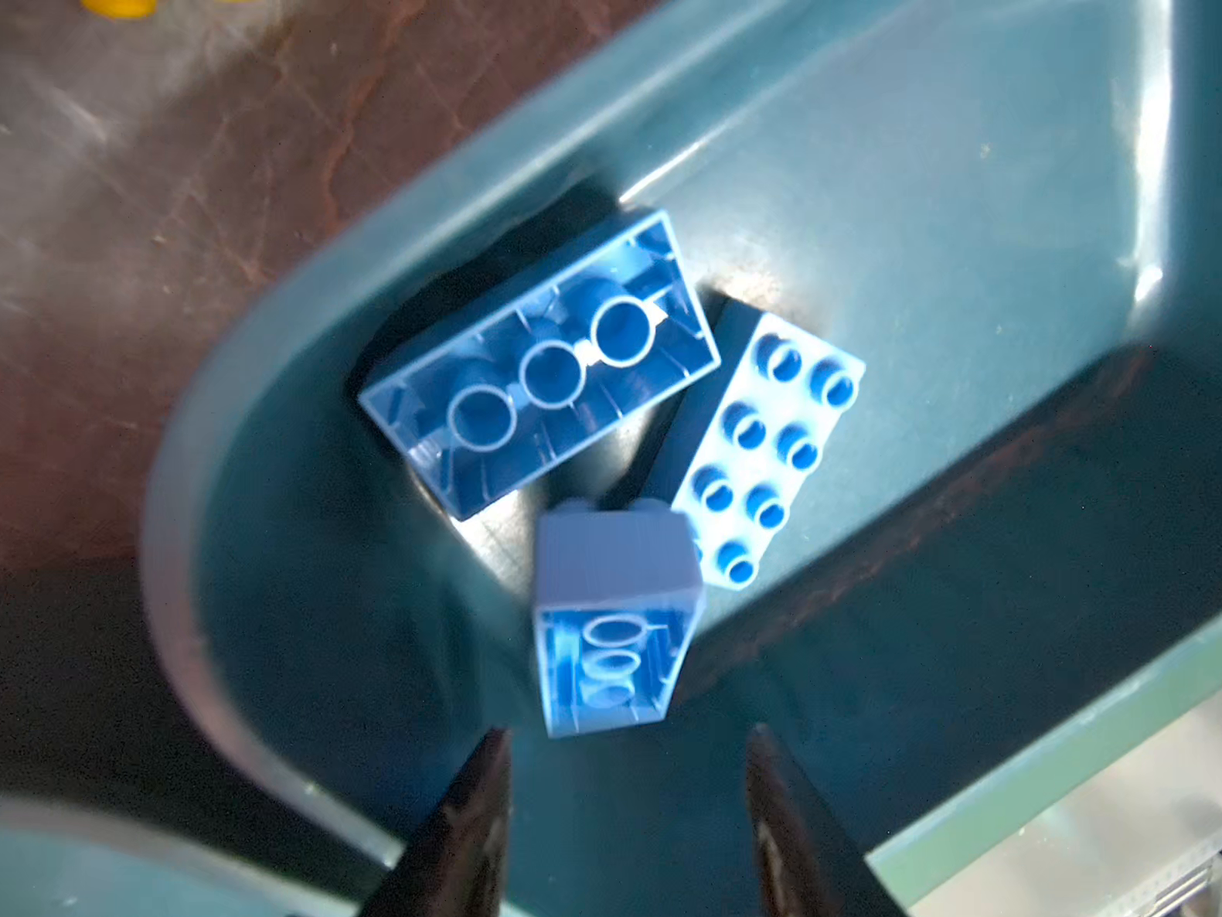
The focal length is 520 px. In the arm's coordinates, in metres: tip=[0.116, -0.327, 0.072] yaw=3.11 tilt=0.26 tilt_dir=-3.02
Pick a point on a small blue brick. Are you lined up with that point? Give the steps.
Small blue brick: pixel (585, 339)
Going straight down, the gripper lands at: (596, 659)
Error right in the image ≈ 0.002 m
Error up in the image ≈ 0.063 m
Image right, in the arm's axes = (cos(yaw), sin(yaw)) = (cos(3.11), sin(3.11)) = (-1.000, 0.032)
Image up, in the arm's axes = (-sin(yaw), cos(yaw)) = (-0.032, -1.000)
Move = error right × image right + error up × image up = 0.002 × (-1.000, 0.032) + 0.063 × (-0.032, -1.000) = (-0.004, -0.063) m
New position = tip + move = (0.116, -0.327) + (-0.004, -0.063) = (0.112, -0.390) m
Distance to move = √((-0.004)² + (-0.063)²) = 0.063 m
Lined up (within 0.02 m)? 0.063 ≥ 0.02, so no
